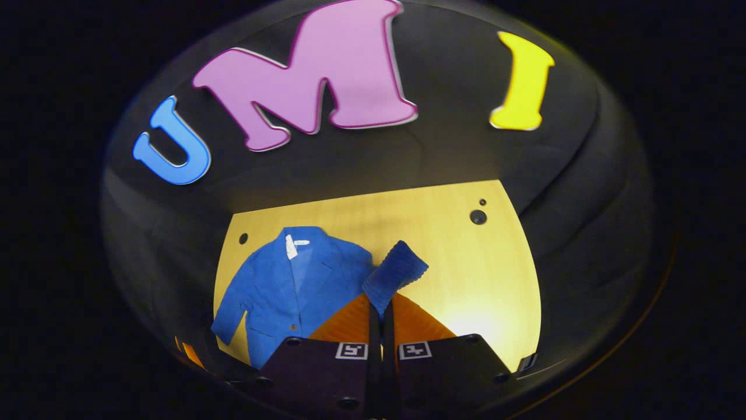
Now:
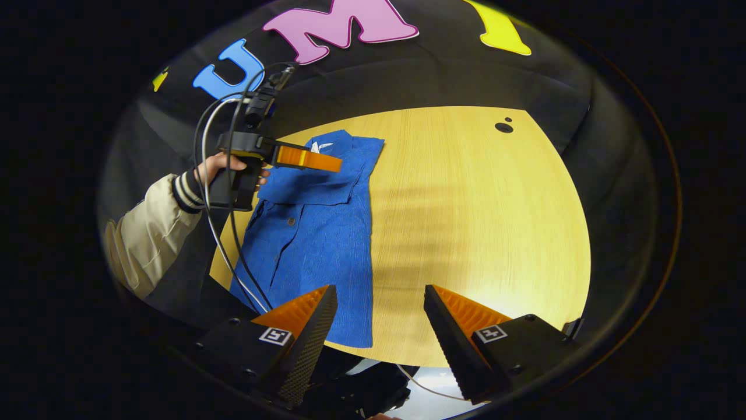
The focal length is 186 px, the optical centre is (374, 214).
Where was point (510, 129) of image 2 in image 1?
[484, 218]
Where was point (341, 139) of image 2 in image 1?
[318, 238]
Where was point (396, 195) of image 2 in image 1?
hidden
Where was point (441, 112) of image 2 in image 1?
[415, 200]
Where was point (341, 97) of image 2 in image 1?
[307, 185]
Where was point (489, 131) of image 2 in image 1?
[464, 225]
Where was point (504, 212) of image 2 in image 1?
[474, 315]
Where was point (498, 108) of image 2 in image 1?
[473, 184]
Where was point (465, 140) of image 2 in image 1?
[441, 243]
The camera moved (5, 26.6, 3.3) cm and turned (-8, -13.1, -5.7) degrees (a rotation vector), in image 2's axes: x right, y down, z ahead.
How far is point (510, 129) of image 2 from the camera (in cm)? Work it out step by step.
Same point in image 1: (484, 218)
Lens distortion: too large to triangulate
Depth ≈ 38.1 cm
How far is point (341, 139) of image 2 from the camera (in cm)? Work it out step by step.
Same point in image 1: (318, 238)
Lens distortion: too large to triangulate
Depth ≈ 54.8 cm
